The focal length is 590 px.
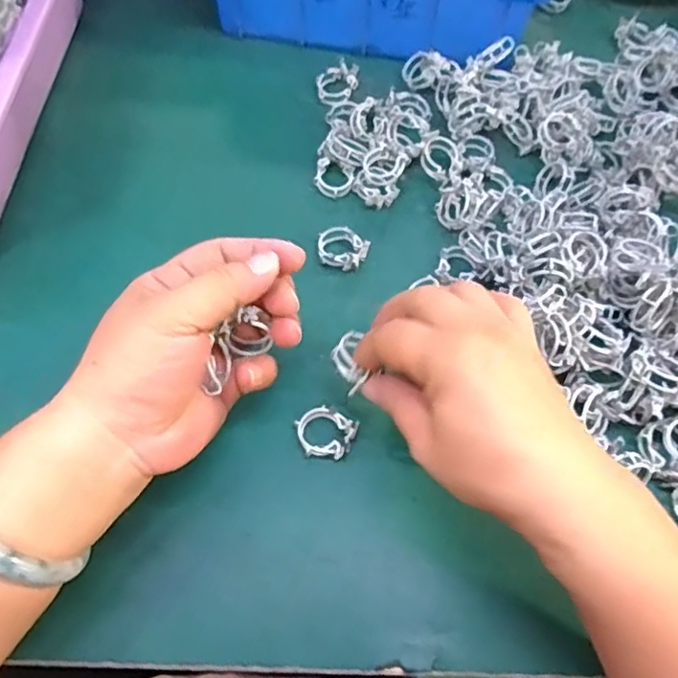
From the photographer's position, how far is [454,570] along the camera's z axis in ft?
0.94

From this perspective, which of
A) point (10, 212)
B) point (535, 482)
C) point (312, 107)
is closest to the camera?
point (535, 482)

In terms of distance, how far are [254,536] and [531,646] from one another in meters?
0.14

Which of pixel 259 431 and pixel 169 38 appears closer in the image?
pixel 259 431

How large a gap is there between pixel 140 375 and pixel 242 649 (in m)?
0.14

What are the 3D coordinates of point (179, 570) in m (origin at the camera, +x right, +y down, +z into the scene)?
(-0.077, 0.111, 0.284)

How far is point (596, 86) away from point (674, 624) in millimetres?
351

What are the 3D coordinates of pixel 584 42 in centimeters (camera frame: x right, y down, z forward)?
(19.6, -23.6, 46.9)

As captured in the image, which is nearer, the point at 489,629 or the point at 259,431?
the point at 489,629

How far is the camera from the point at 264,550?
0.29m

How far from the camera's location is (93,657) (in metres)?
0.27

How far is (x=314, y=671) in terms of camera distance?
0.27m

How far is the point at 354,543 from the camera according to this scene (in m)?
0.29

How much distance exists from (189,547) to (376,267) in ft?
0.63

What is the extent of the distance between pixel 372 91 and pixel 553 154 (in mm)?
134

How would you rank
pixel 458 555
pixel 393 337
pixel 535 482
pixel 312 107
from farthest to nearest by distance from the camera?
pixel 312 107 > pixel 458 555 > pixel 393 337 > pixel 535 482

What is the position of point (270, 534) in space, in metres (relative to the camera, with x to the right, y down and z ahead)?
(-0.034, 0.098, 0.293)

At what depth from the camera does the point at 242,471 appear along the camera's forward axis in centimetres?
30.2

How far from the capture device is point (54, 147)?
389 mm

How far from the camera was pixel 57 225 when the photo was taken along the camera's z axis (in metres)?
0.36

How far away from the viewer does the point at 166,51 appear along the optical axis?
434mm

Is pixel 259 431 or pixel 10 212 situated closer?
pixel 259 431
